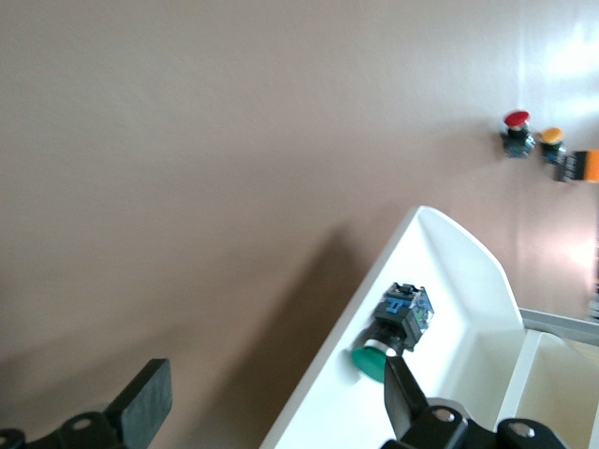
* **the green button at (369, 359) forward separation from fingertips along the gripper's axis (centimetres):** 10
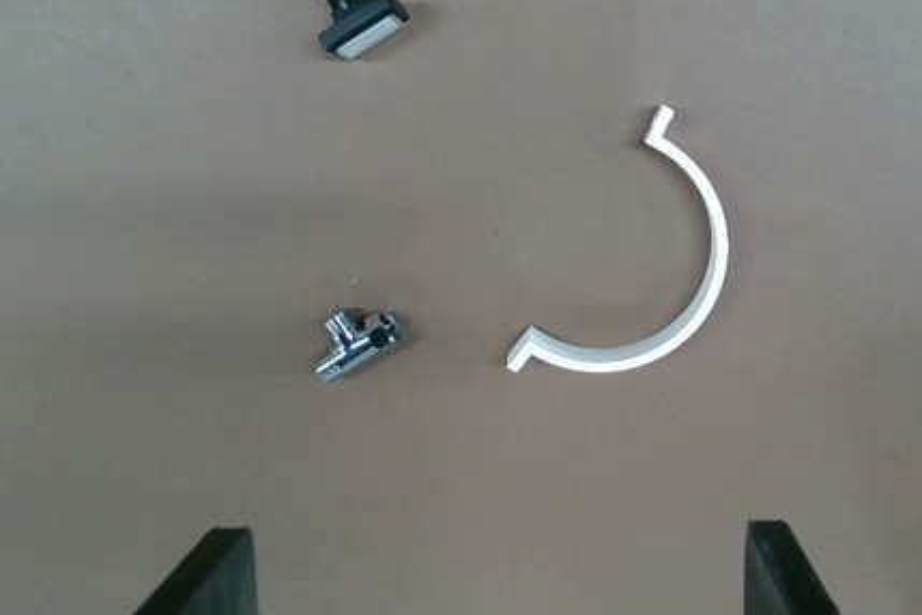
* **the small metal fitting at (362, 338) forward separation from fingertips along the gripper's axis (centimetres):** 37
